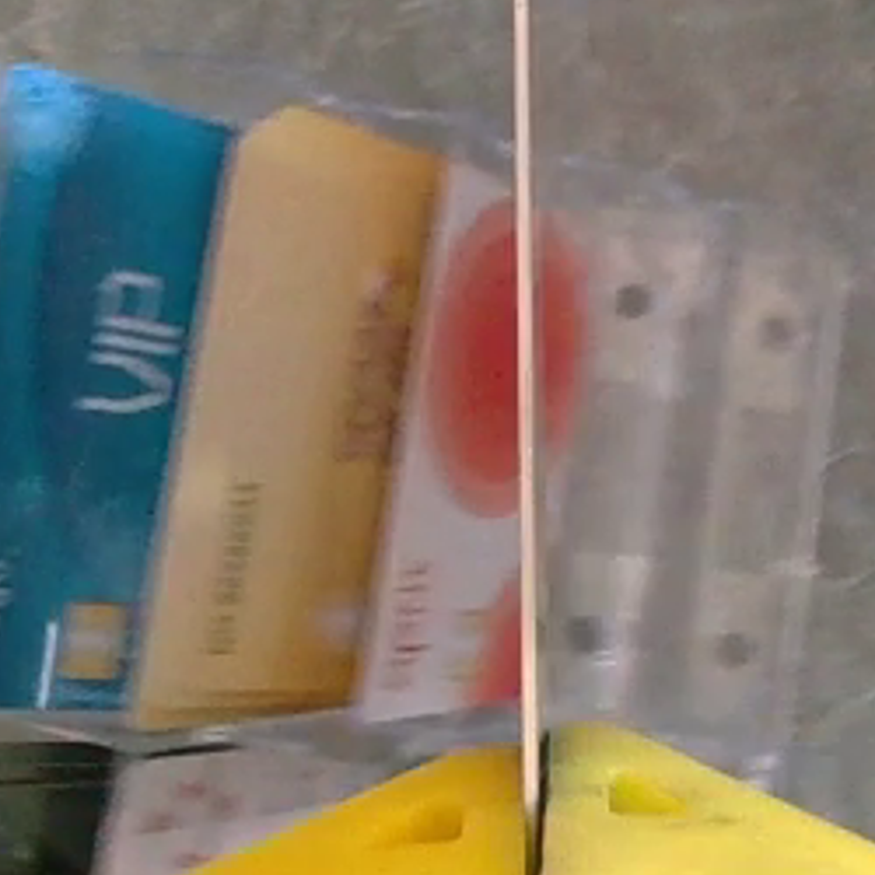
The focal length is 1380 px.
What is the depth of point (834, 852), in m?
0.073
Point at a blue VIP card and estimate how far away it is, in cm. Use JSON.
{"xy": [43, 512], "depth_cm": 19.4}
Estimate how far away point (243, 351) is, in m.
0.199
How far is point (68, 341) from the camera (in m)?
0.197
